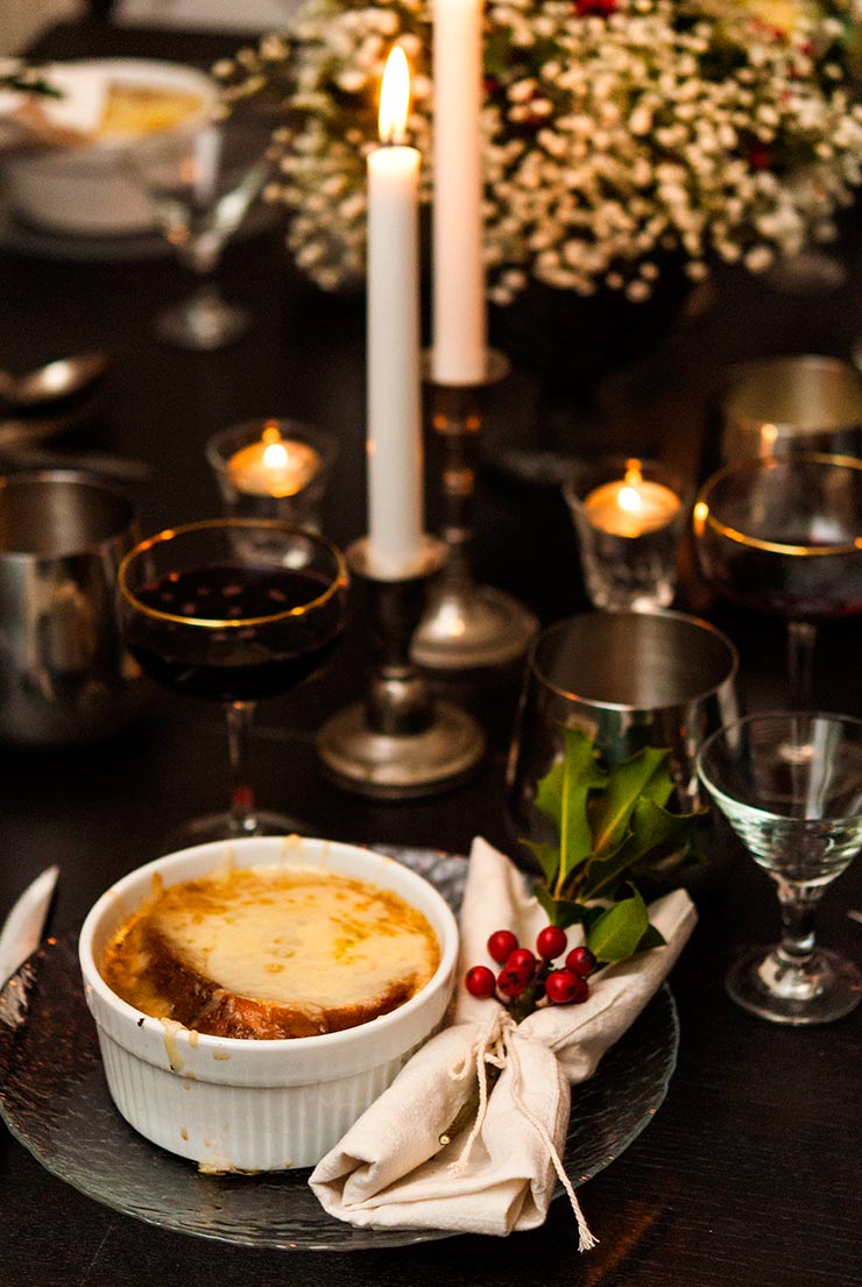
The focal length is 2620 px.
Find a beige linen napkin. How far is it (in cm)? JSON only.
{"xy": [521, 1093], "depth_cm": 82.8}
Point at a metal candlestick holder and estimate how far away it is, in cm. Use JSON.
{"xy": [457, 593], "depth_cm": 118.7}
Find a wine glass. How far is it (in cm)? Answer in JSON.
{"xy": [234, 629], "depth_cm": 95.4}
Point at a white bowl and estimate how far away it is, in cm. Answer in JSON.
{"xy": [256, 1074], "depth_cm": 82.2}
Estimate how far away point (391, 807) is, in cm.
105.9
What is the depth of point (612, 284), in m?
1.224
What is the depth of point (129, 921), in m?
0.893
